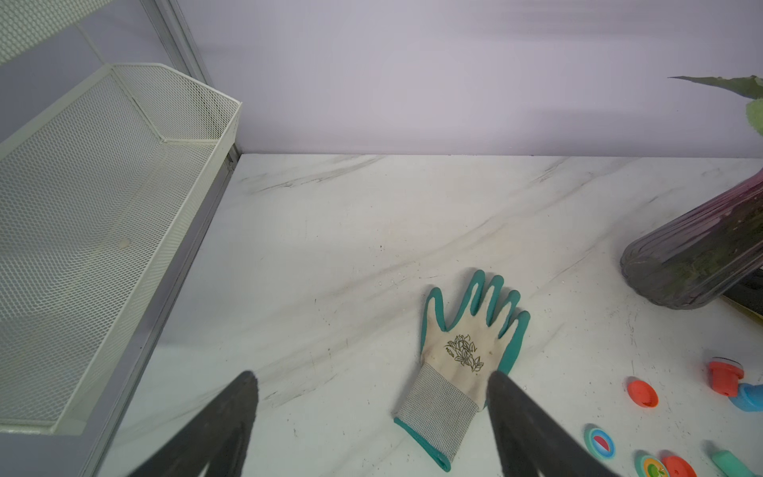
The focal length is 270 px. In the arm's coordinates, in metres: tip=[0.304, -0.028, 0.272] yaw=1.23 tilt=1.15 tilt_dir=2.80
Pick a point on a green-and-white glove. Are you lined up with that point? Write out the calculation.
Green-and-white glove: pixel (465, 351)
Going straight down, the gripper lands at: (375, 442)
Error right in the image ≈ 0.112 m
Error up in the image ≈ 0.085 m
Image right, in the arm's axes = (cos(yaw), sin(yaw)) = (cos(1.23), sin(1.23)) = (0.334, 0.942)
Image up, in the arm's axes = (-sin(yaw), cos(yaw)) = (-0.942, 0.334)
Move = error right · image right + error up · image up = 0.112 · (0.334, 0.942) + 0.085 · (-0.942, 0.334) = (-0.043, 0.134) m
New position = tip + move = (0.304, -0.028) + (-0.043, 0.134) = (0.261, 0.106) m
Distance to move = √((-0.043)² + 0.134²) = 0.141 m
Lined up (within 0.02 m)? 0.141 ≥ 0.02, so no
